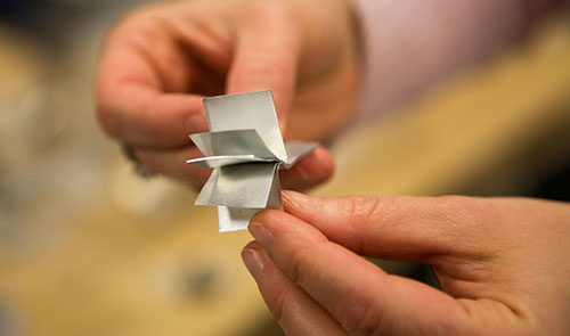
The estimated depth of the metal alloy sample at 243,156 from the camera is 172 millimetres.
